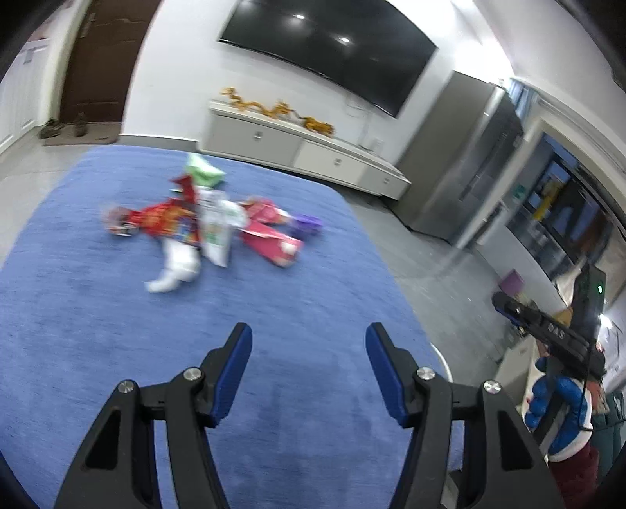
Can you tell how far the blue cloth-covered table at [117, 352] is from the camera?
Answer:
14.1 cm
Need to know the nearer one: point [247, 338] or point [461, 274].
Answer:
point [247, 338]
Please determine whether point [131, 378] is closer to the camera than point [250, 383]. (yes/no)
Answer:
yes
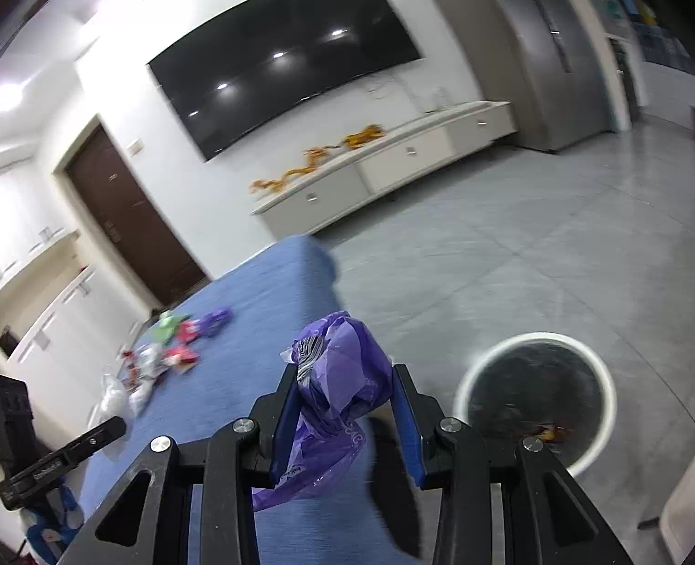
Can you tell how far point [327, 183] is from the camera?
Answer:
150.5 cm
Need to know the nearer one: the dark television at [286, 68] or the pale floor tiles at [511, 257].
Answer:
the pale floor tiles
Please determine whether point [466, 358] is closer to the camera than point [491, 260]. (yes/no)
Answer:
yes
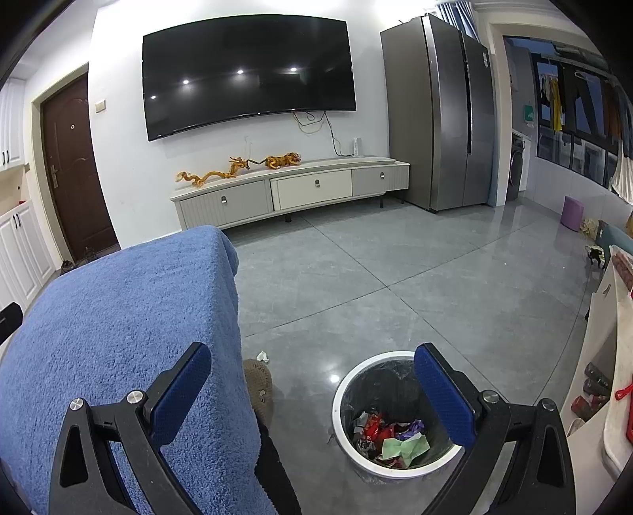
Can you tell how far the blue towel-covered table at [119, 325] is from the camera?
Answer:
25.4 cm
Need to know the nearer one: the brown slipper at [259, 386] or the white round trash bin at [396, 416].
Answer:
the white round trash bin
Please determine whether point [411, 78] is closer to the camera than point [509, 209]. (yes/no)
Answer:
yes
